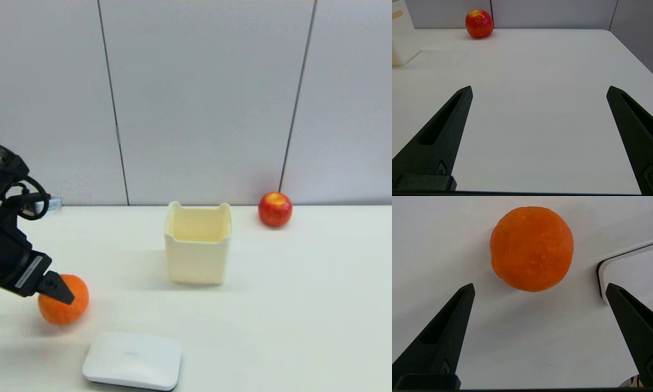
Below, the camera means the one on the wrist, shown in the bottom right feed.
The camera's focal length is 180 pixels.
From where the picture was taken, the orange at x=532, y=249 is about 13 centimeters away.
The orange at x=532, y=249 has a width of 7 centimeters.
